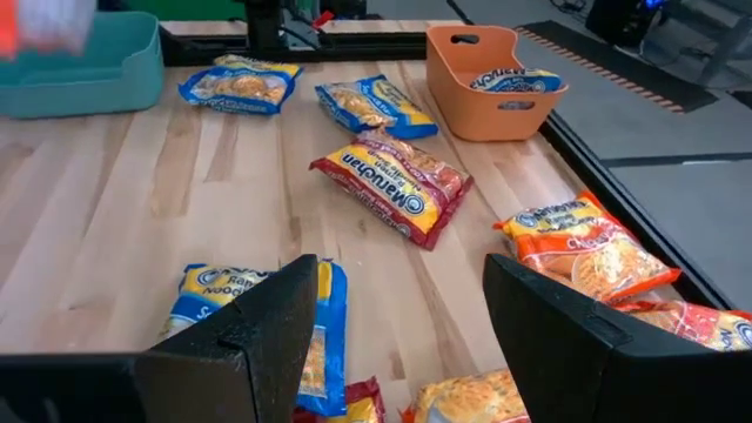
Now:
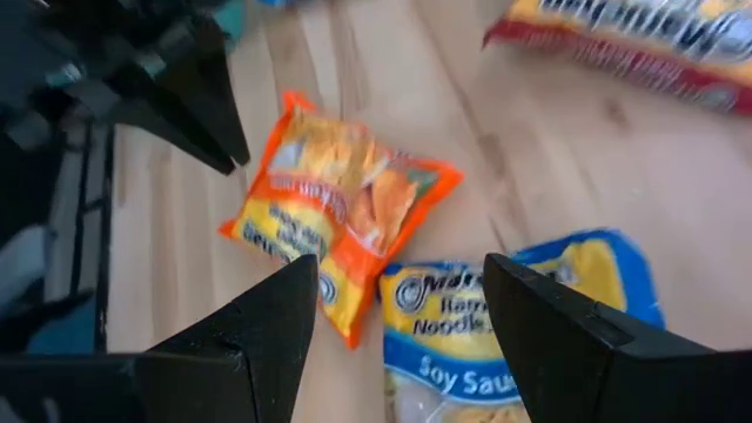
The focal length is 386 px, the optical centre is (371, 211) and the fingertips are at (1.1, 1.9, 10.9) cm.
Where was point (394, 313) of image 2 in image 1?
[193, 284]
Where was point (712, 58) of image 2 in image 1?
[403, 210]
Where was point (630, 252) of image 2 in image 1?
[341, 272]
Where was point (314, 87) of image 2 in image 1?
[192, 160]
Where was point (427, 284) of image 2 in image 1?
[223, 272]
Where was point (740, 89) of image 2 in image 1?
[412, 229]
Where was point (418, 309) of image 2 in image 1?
[212, 282]
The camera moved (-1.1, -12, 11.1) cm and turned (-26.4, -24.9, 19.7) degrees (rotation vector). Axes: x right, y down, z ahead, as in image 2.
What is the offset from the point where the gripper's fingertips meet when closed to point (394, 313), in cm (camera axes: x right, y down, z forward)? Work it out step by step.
Same point in image 1: (193, 284)
Lens distortion: small
Corrected for the turn = (193, 284) rotated by (26.4, 24.9, -19.7) degrees = (373, 129)
Shift in y = 129 - 313 = -184 px
Pixels from centre = 129 - 211 = -82 px
Depth = (focal length × move down - pixels from centre × move ahead) / shift = (386 × (-12) - (-82) × 11.1) / (-184) = (-4632 - (-910.2)) / (-184) = -3721.8 / (-184) = 20.2 cm
Right of the camera = (x - centre x) × depth / focal length = (394 - 371) × 20.2 / 386 = 1.2 cm
Down from the camera = (y - centre y) × depth / focal length = (313 - 211) × 20.2 / 386 = 5.3 cm
Offset = (right, down, depth) - fingertips = (1.2, 5.3, 20.2) - (1.1, 1.9, 10.9) = (0.1, 3.4, 9.3) cm
Would closing now pinch that exact spot? no
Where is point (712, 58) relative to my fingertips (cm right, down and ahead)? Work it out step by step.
Same point in image 1: (403, 210)
Lens distortion: small
Corrected for the turn = (403, 210) rotated by (26.4, 24.9, -19.7) degrees = (568, -47)
Shift in x = 568 - 712 = -144 px
Pixels from centre = 568 - 371 = 197 px
Depth = (focal length × move right - pixels from centre × move ahead) / shift = (386 × (-1.1) - 197 × 11.1) / (-144) = (-424.6 - 2186.7) / (-144) = -2611.3 / (-144) = 18.1 cm
Right of the camera ≈ 16.2 cm
Down from the camera ≈ -7.3 cm
Offset = (right, down, depth) - fingertips = (16.2, -7.3, 18.1) - (1.1, 1.9, 10.9) = (15.1, -9.2, 7.2) cm
Would closing now pinch that exact spot? no
